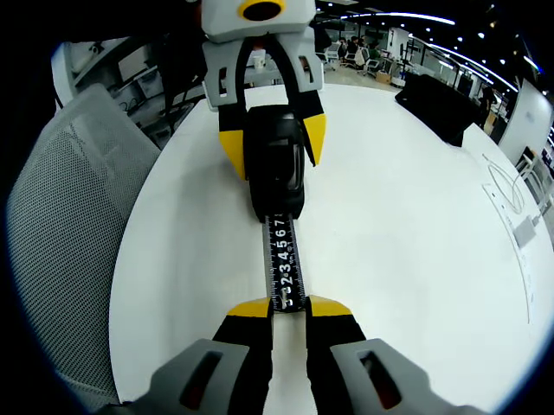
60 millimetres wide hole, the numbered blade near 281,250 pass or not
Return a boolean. true
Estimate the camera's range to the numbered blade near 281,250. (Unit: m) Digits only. 0.137
